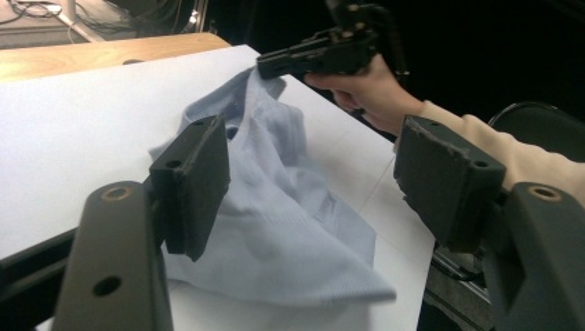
Question: Estimate the camera's range to the spot at pixel column 262, row 19.
a. 309.7 centimeters
b. 147.2 centimeters
Answer: b. 147.2 centimeters

Question: Say the depth of the spot at pixel column 362, row 219.
a. 145.5 centimeters
b. 38.9 centimeters
c. 20.1 centimeters
d. 75.2 centimeters
Answer: b. 38.9 centimeters

Question: The spot at pixel column 262, row 19 to the spot at pixel column 231, row 225, how far?
a. 69.1 centimeters
b. 145.1 centimeters
Answer: b. 145.1 centimeters

Question: If you stretched a string from the spot at pixel column 362, row 219 straight to the spot at pixel column 171, row 82, how long would it be?
a. 34.1 centimeters
b. 66.1 centimeters
Answer: a. 34.1 centimeters

